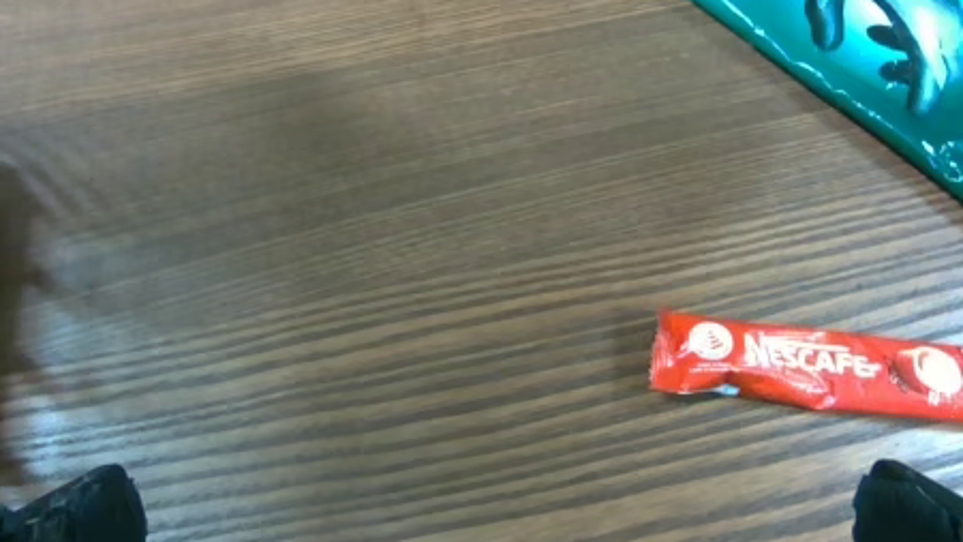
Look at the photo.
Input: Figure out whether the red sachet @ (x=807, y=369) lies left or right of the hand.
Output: Right.
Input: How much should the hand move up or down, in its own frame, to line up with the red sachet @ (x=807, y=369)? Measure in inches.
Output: Down: 2.8 inches.
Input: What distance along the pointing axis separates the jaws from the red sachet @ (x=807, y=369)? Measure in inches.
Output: ~5.2 inches.
